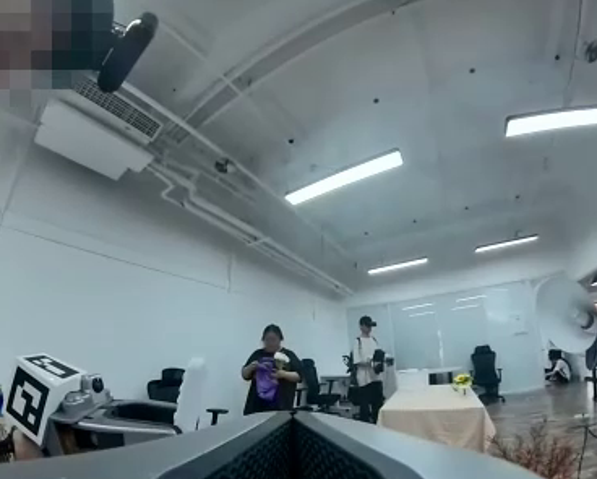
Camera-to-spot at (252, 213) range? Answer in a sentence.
Its depth is about 12.9 ft.
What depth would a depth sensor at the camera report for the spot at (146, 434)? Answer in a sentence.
The depth is 0.5 ft.
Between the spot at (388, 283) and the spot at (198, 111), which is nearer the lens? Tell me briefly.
The spot at (198, 111).
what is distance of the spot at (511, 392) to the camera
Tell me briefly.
Maybe 11.0 ft.
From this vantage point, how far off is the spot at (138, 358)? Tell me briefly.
Close to 6.4 ft.
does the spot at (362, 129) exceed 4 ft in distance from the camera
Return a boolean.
true
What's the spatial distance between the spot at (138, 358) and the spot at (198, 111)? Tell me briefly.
Estimated: 8.2 ft.
